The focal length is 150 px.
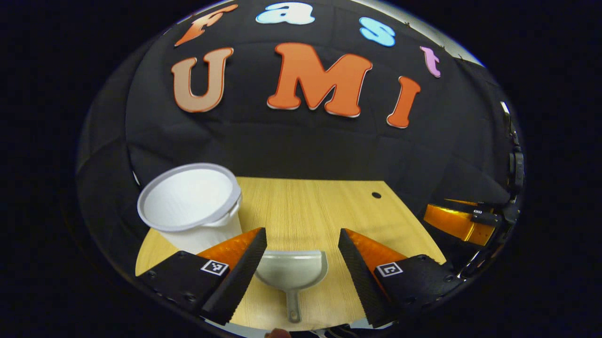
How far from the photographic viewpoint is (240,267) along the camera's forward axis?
68mm

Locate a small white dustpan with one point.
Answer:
(291,274)

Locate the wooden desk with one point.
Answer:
[305, 206]

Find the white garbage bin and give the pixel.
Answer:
[190, 206]
